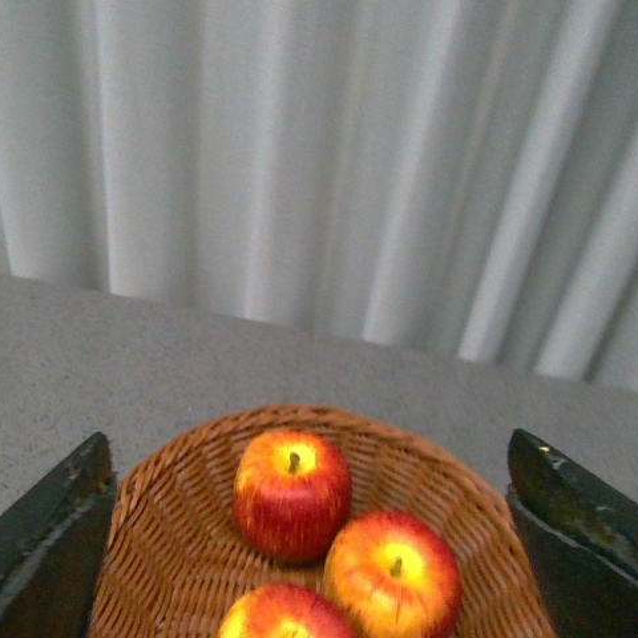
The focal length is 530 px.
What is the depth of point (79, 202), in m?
0.628
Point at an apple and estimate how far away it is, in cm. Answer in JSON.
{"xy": [391, 577], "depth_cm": 25.2}
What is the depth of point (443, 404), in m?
0.499
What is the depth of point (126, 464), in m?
0.395
